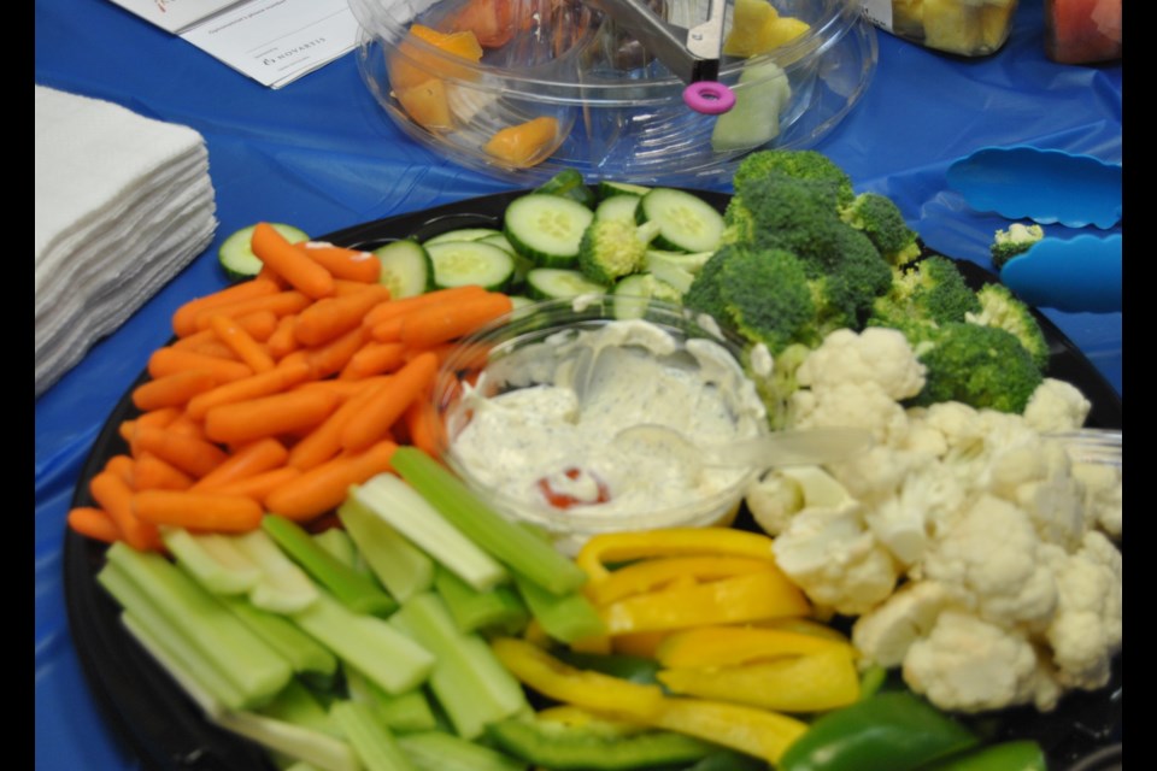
Camera distance of the celery stick at (487, 524) (mm)? Just the number.
Answer: 574
Give me the depth of the serving spoon in dip. In mm, please. Just the number.
Answer: 600
Is distance camera to the point at (260, 512) smaller than 200mm? Yes or no?
Answer: No.
Say the depth of the point at (606, 572). In mm, please. Just the number.
Answer: 572
Compute the depth of the yellow bell pepper slice at (706, 605) in camera coordinates. In mm, please. Just the number.
Answer: 564
Estimate, in the real 3D scene, the distance from the celery stick at (487, 524) to the glass bowl at (577, 411). In mm, please. Just the number.
Answer: 81
